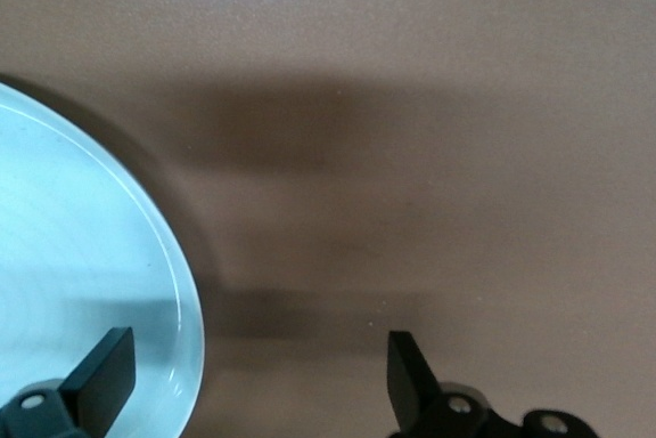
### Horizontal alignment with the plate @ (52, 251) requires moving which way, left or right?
left

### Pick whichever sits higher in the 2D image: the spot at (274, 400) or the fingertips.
the fingertips

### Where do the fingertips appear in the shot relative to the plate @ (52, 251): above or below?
below

